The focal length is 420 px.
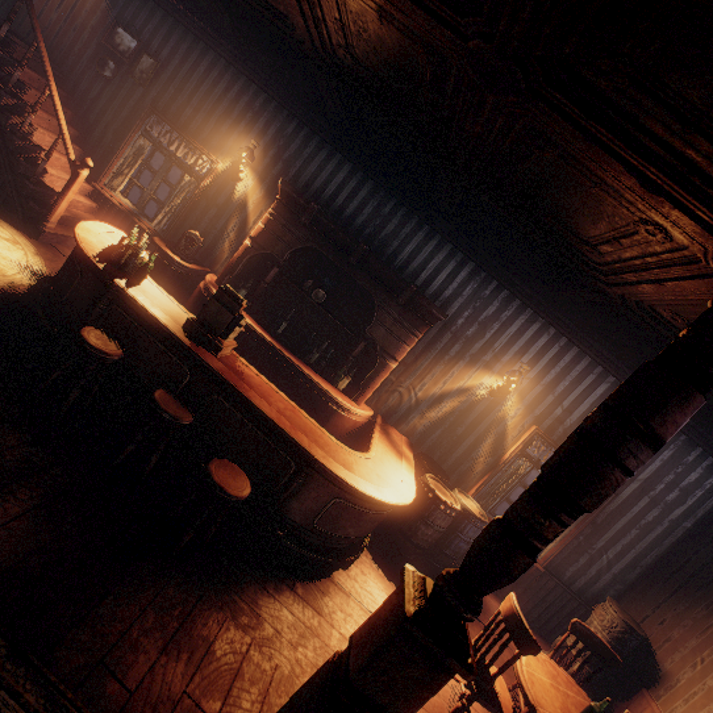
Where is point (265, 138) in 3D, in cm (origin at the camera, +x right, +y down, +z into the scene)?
(-147, -349, 654)

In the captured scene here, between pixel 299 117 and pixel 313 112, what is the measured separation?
0.25 meters

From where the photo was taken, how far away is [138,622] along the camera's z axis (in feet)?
8.85

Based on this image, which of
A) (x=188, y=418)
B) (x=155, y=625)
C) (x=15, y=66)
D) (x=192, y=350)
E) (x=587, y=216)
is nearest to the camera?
(x=155, y=625)

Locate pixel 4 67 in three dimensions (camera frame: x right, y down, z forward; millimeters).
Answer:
(-5078, -4171, 5729)

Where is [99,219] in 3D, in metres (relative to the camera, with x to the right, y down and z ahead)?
(-4.40, -2.36, 6.96)

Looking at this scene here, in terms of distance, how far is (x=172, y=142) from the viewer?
21.8 ft

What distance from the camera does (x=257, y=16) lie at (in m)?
4.35

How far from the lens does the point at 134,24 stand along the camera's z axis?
21.5ft

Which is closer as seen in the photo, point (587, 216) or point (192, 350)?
point (587, 216)

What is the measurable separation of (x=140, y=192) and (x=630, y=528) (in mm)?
12333

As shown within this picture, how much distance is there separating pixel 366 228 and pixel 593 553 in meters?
6.15

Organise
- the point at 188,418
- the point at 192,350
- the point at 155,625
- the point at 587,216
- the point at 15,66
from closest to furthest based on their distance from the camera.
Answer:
the point at 155,625 → the point at 587,216 → the point at 188,418 → the point at 192,350 → the point at 15,66

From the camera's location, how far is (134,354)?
414 centimetres

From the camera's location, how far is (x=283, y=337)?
6.70 meters

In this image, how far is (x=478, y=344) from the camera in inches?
259

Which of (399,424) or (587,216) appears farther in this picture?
(399,424)

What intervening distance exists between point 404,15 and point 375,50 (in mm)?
727

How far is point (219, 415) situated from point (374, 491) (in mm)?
1713

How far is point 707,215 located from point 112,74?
835 cm

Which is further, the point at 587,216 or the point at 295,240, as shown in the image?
the point at 295,240

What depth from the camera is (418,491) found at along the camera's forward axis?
564 cm

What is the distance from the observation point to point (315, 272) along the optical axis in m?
6.38
